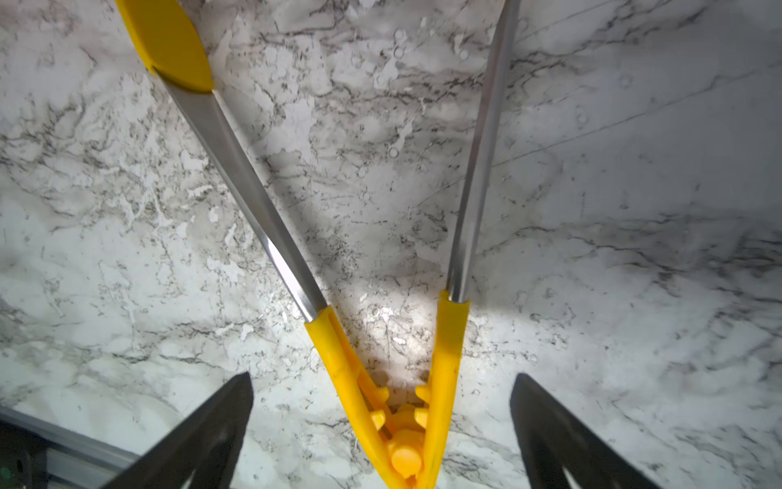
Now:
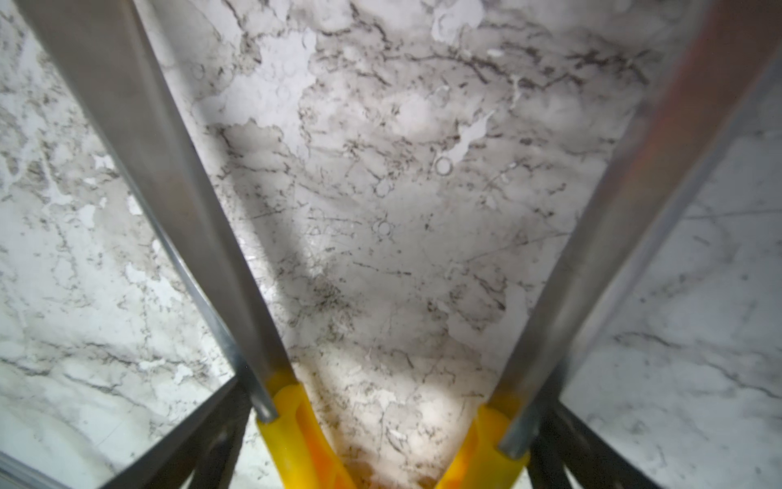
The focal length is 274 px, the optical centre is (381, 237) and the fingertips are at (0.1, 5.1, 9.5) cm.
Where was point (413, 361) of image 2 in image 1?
[399, 281]
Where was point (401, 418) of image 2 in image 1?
[399, 326]
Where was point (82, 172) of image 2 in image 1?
[180, 202]
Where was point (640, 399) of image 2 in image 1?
[543, 272]
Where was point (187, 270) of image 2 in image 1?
[267, 237]
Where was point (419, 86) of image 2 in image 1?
[372, 112]
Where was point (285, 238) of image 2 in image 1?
[308, 216]
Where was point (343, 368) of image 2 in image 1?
[355, 297]
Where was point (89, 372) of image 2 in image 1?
[179, 348]
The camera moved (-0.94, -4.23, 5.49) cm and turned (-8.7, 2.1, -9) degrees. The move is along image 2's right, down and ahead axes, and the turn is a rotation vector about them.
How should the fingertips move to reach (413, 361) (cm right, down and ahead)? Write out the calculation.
In image 1: (399, 281)
Lens distortion: small
Without the rotation = (399, 281) rotated by (8.7, -2.1, 9) degrees = (385, 241)
Disparity in y = 241 - 361 = -120 px
Pixels from centre = 241 - 237 = 4 px
Depth = (focal length * move down - pixels from centre * move ahead) / disparity = (274 * (-4.23) - 4 * 5.49) / (-120) = (-1159.02 - 21.96) / (-120) = -1180.98 / (-120) = 9.8 cm
Right of the camera ≈ 1.2 cm
Down from the camera ≈ 4.2 cm
Offset = (right, down, depth) - fingertips = (1.2, 4.2, 9.8) - (0.1, 5.1, 9.5) = (1.1, -0.9, 0.3) cm
If I closed now, would that point be between the fingertips? maybe
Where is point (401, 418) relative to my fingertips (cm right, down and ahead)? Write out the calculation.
In image 1: (399, 326)
Lens distortion: small
Without the rotation = (399, 326) rotated by (8.7, -2.1, 9) degrees = (378, 283)
Disparity in y = 283 - 418 = -135 px
Pixels from centre = 283 - 237 = 46 px
Depth = (focal length * move down - pixels from centre * move ahead) / disparity = (274 * (-4.23) - 46 * 5.49) / (-135) = (-1159.02 - 252.54) / (-135) = -1411.56 / (-135) = 10.5 cm
Right of the camera ≈ 0.8 cm
Down from the camera ≈ 6.5 cm
Offset = (right, down, depth) - fingertips = (0.8, 6.5, 10.5) - (0.1, 5.1, 9.5) = (0.7, 1.4, 1.0) cm
If I closed now, would that point be between the fingertips? maybe
